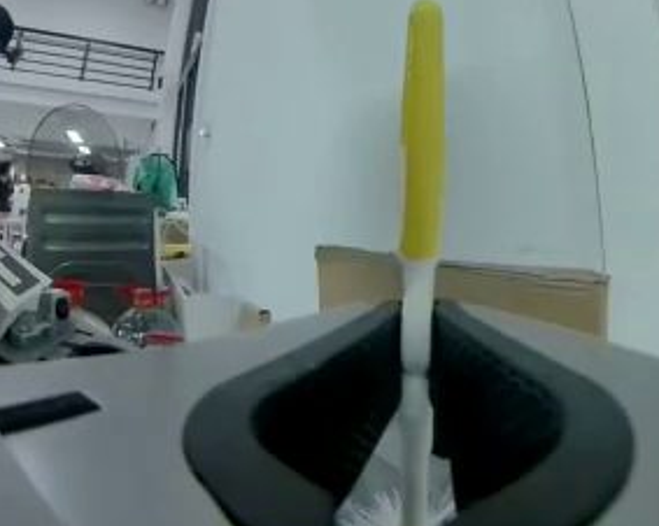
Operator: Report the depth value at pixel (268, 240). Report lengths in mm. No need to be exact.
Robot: 1159 mm
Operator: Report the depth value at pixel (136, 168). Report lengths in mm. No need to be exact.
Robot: 4236 mm
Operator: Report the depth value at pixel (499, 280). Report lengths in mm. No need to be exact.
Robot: 401 mm
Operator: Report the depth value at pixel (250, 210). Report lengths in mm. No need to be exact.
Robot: 1300 mm
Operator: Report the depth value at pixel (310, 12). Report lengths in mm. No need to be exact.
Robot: 820 mm
